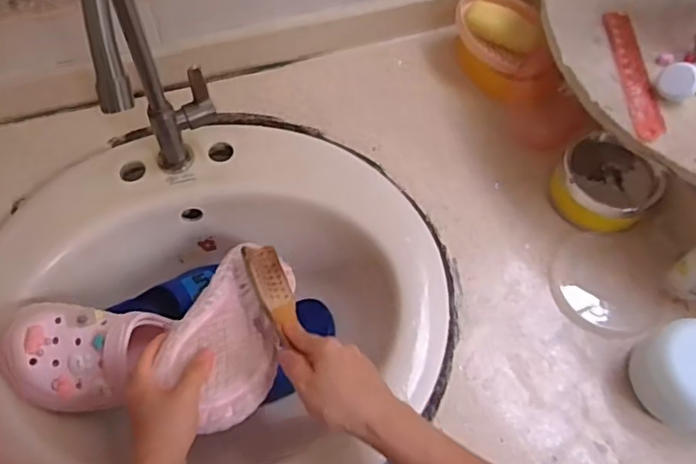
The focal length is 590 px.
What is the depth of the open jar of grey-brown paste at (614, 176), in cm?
62.9
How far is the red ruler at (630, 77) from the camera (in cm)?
55.4
